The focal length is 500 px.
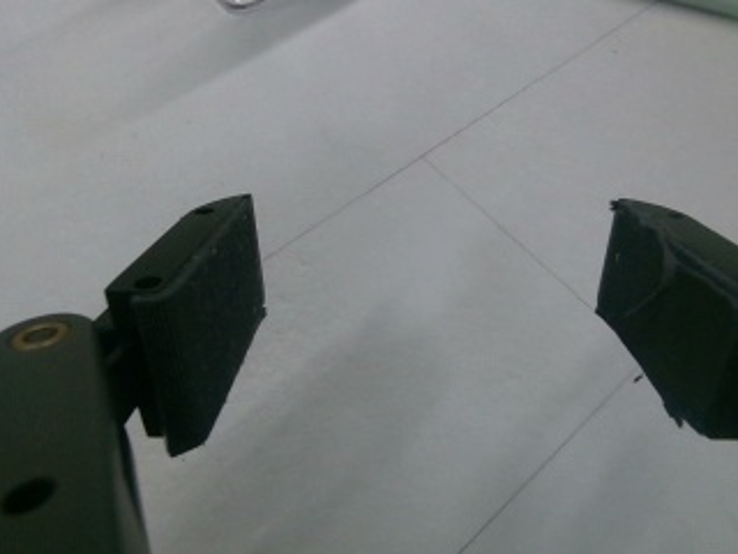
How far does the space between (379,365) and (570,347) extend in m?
0.053

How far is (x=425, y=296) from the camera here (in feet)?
0.471

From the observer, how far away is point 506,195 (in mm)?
160

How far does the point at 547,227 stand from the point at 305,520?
0.107 metres

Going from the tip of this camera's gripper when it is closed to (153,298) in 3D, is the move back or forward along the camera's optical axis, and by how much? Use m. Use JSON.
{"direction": "back", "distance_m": 0.034}

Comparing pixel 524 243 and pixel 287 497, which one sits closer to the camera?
pixel 287 497

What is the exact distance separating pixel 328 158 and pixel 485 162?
5.3 cm

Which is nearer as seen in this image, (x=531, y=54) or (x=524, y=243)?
(x=524, y=243)

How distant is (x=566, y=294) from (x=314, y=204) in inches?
3.20

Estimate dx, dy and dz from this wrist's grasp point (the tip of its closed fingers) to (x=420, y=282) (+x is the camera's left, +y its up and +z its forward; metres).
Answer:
(-0.004, -0.006, 0.038)

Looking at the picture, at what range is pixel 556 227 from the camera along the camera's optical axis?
0.504 feet

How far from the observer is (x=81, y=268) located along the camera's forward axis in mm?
150

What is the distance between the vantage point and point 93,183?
16.5 centimetres

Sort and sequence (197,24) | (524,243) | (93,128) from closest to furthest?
1. (524,243)
2. (93,128)
3. (197,24)

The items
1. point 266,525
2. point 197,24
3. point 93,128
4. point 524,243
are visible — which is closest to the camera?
point 266,525

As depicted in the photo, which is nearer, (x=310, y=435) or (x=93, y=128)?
(x=310, y=435)

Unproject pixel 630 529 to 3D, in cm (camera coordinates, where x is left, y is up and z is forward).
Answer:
(-6.1, -5.9, 11.3)

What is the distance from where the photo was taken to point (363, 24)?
0.201 meters

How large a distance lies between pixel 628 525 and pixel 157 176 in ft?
0.546

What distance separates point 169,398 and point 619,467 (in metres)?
0.105

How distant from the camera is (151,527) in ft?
0.382

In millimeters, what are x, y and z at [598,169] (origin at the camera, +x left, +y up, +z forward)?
(-78, 36, 164)

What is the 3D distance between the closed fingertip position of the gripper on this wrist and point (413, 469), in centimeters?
5.3

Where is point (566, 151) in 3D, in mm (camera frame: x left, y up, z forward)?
(-68, 43, 168)

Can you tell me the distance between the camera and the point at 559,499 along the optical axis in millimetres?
117

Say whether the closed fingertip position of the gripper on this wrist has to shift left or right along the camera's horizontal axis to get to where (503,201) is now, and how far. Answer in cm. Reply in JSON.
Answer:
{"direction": "right", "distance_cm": 3.2}

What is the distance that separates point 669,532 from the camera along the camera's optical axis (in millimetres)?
112
